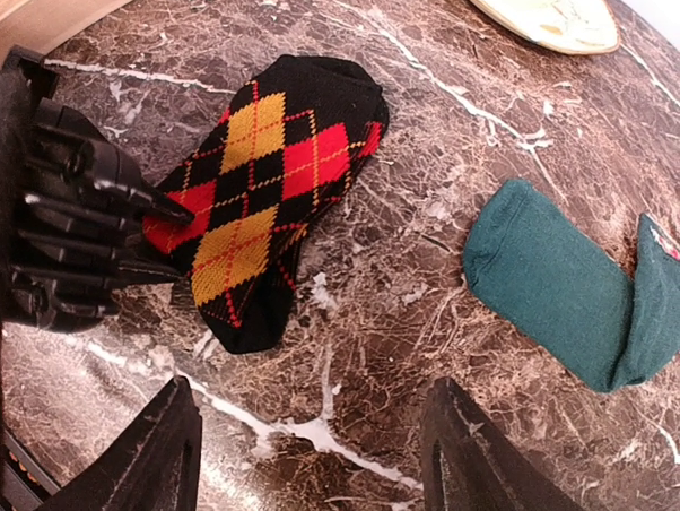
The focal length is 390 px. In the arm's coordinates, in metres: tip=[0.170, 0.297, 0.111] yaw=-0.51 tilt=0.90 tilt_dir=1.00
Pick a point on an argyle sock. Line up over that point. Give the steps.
Argyle sock: at (297, 133)
Where the gripper would land: (296, 389)
Gap right in the picture ≈ -0.002 m
Gap up in the picture ≈ 0.131 m
Picture right, in the arm's axes = (cos(yaw), sin(yaw)) = (cos(-0.51), sin(-0.51)) = (0.873, -0.488)
Picture up, in the arm's axes = (-sin(yaw), cos(yaw)) = (0.488, 0.873)
Move = gap right * picture right + gap up * picture up = -0.002 * (0.873, -0.488) + 0.131 * (0.488, 0.873) = (0.062, 0.115) m
Goal = tip + move = (0.170, 0.297) + (0.062, 0.115) = (0.232, 0.412) m
Distance to move = sqrt(0.062^2 + 0.115^2) = 0.131 m
Lined up already (within 0.02 m)? 0.131 >= 0.02, so no
